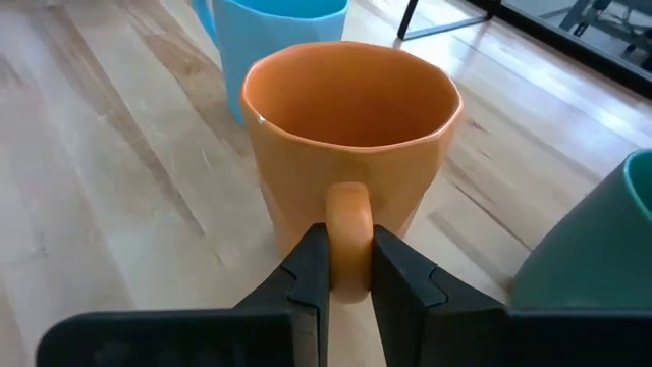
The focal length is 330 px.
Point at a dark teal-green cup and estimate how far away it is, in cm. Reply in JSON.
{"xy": [585, 270], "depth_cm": 14.3}
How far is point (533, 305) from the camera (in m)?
0.17
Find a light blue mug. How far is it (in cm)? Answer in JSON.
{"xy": [255, 27], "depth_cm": 18.3}
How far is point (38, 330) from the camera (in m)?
0.15
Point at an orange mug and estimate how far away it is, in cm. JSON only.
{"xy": [351, 107], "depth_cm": 16.4}
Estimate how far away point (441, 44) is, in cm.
41.2
